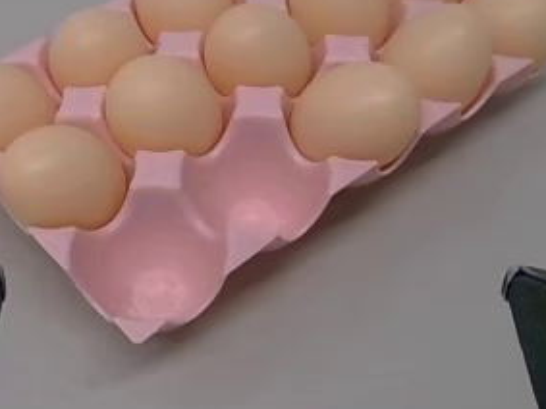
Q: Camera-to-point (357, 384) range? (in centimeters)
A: 23.2
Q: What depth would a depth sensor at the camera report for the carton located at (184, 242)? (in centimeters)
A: 24.8
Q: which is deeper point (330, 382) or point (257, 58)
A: point (257, 58)
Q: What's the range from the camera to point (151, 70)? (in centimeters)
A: 25.9
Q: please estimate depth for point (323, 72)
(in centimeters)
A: 28.5
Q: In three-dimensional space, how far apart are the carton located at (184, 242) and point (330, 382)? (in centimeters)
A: 6.5
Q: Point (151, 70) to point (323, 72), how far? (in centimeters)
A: 6.5
